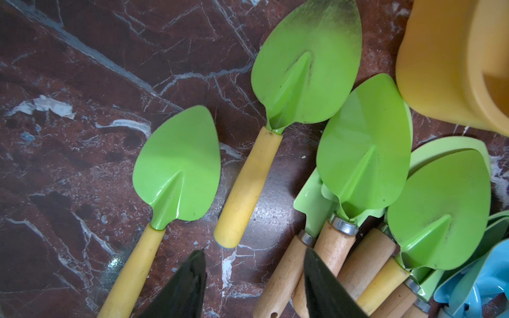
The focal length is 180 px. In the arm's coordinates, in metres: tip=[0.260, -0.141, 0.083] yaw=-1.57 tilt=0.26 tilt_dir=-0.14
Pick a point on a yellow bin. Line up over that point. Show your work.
Yellow bin: at (453, 55)
Spot straight below the gripper: (251, 209)
Error right in the image ≈ 0.105 m
Error up in the image ≈ 0.098 m
Image right, in the arm's axes = (cos(yaw), sin(yaw)) = (cos(-1.57), sin(-1.57)) = (0.001, -1.000)
Image up, in the arm's axes = (-sin(yaw), cos(yaw)) = (1.000, 0.001)
Move = error right · image right + error up · image up = 0.105 · (0.001, -1.000) + 0.098 · (1.000, 0.001) = (0.098, -0.105) m
Target = tip + move = (0.260, -0.141) + (0.098, -0.105) = (0.358, -0.246) m
Length of the move = √(0.098² + (-0.105)²) = 0.144 m
Lined up already (within 0.02 m)? 0.144 ≥ 0.02, so no
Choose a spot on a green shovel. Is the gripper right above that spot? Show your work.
Green shovel: at (177, 167)
Spot straight below the gripper: (251, 209)
Error right in the image ≈ -0.064 m
Error up in the image ≈ 0.030 m
Image right, in the arm's axes = (cos(yaw), sin(yaw)) = (cos(-1.57), sin(-1.57)) = (0.001, -1.000)
Image up, in the arm's axes = (-sin(yaw), cos(yaw)) = (1.000, 0.001)
Move = error right · image right + error up · image up = -0.064 · (0.001, -1.000) + 0.030 · (1.000, 0.001) = (0.030, 0.064) m
Target = tip + move = (0.260, -0.141) + (0.030, 0.064) = (0.290, -0.077) m
Length of the move = √(0.030² + 0.064²) = 0.071 m
Lined up (within 0.02 m)? 0.071 ≥ 0.02, so no
